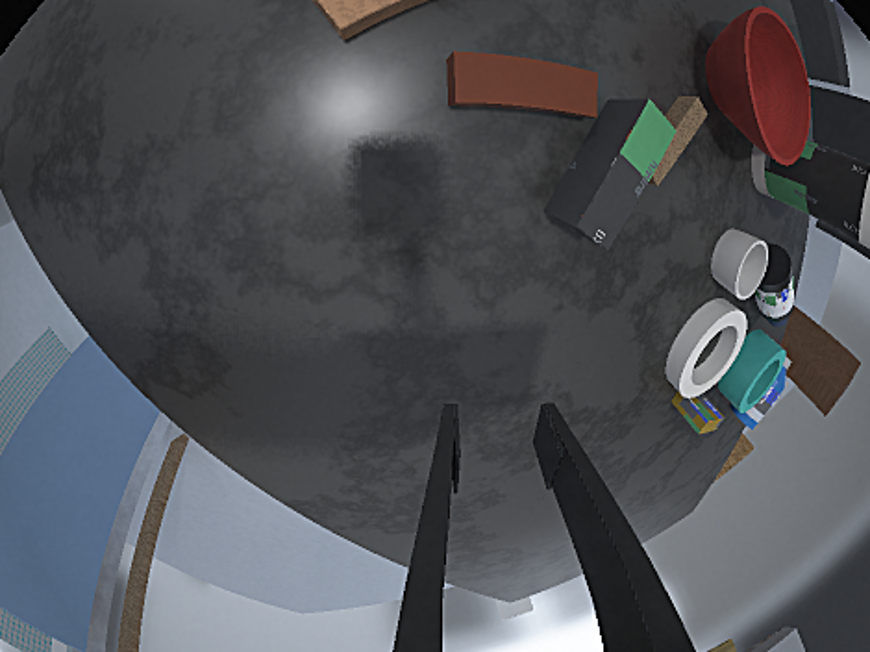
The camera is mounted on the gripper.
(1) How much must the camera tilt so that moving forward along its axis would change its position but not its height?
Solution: 57°
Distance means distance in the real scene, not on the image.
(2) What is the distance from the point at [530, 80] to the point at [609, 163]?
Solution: 0.06 m
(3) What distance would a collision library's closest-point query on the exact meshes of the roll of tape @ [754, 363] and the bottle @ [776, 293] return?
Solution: 0.03 m
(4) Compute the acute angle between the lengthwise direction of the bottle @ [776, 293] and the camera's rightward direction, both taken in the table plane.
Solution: 35°
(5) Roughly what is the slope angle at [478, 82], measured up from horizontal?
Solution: 0°
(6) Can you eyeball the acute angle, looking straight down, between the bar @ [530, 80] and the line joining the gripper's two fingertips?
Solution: 3°
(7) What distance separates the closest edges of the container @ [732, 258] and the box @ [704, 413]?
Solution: 0.14 m
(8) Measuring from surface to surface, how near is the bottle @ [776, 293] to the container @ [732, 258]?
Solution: 0.01 m
